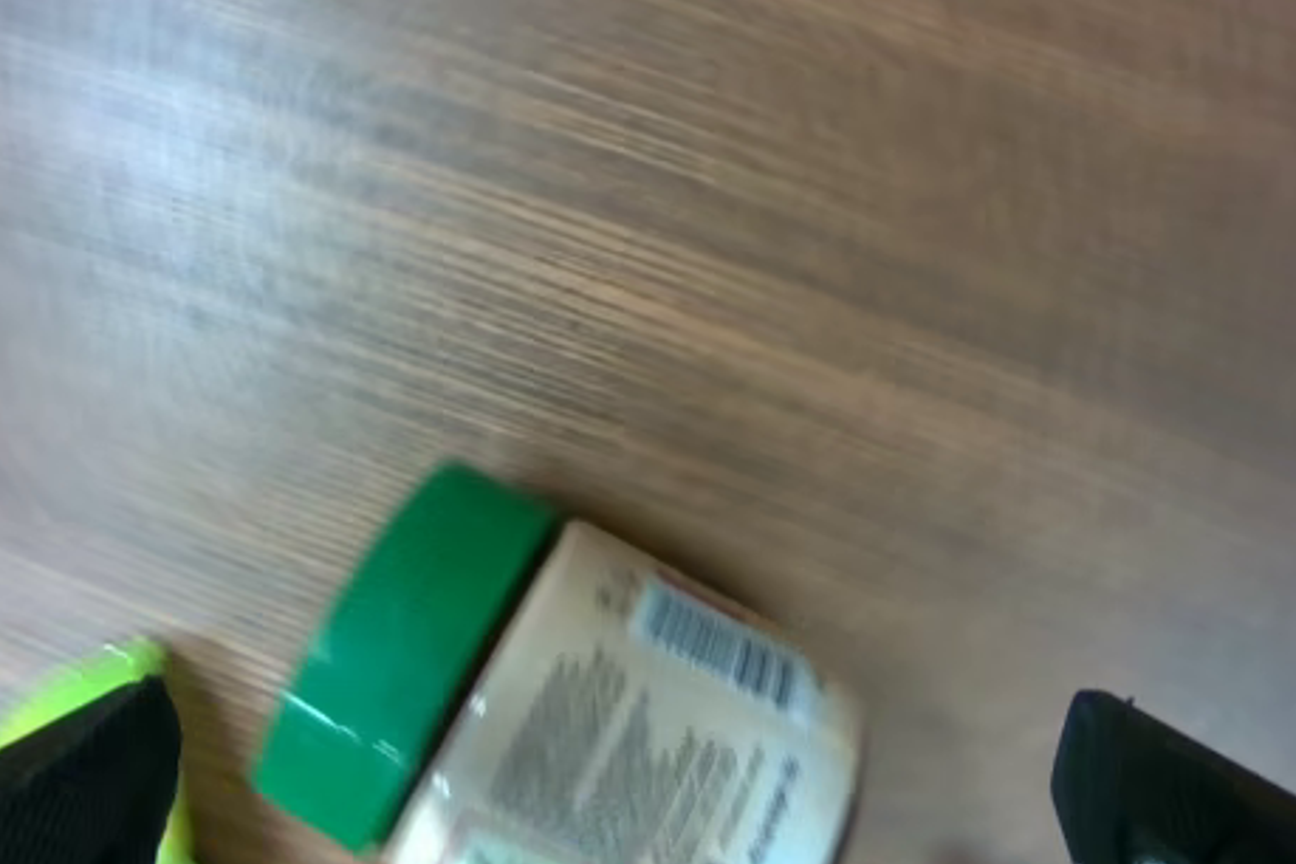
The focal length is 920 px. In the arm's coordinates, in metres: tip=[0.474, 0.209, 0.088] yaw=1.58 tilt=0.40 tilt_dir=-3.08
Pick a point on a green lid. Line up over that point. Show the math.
Green lid: pixel (376, 693)
Spot straight below the gripper: (623, 617)
Gap right in the picture ≈ -0.034 m
Gap up in the picture ≈ -0.009 m
Picture right, in the arm's axes = (cos(yaw), sin(yaw)) = (cos(1.58), sin(1.58)) = (-0.009, 1.000)
Picture up, in the arm's axes = (-sin(yaw), cos(yaw)) = (-1.000, -0.009)
Move = gap right × picture right + gap up × picture up = -0.034 × (-0.009, 1.000) + (-0.009) × (-1.000, -0.009) = (0.009, -0.034) m
Goal = tip + move = (0.474, 0.209) + (0.009, -0.034) = (0.483, 0.175) m
Distance to move = √(0.009² + (-0.034)²) = 0.035 m
Lined up already (within 0.02 m)? 0.035 ≥ 0.02, so no
